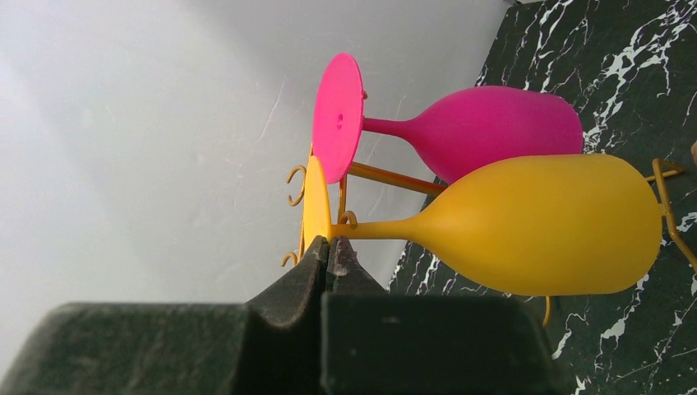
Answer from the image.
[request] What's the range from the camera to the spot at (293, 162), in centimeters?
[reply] 62.2
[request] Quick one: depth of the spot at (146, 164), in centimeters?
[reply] 55.5
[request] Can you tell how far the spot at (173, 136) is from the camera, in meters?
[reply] 0.552
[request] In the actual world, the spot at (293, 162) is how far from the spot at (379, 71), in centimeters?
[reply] 21.6
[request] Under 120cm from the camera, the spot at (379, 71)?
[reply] Yes
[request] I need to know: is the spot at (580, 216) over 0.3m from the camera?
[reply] No
